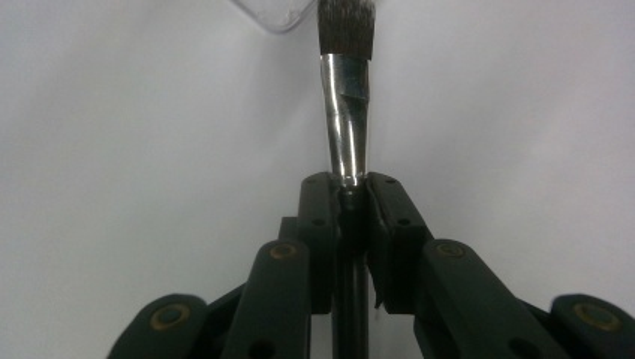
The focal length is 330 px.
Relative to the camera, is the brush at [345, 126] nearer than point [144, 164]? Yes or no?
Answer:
yes
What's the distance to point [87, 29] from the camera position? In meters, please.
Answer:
0.117 m
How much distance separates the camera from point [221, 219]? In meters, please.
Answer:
0.118 m
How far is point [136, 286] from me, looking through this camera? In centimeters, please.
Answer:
11.4 cm
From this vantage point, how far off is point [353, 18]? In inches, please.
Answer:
3.2 in
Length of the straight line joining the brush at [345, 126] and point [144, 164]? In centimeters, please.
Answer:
7.7 cm
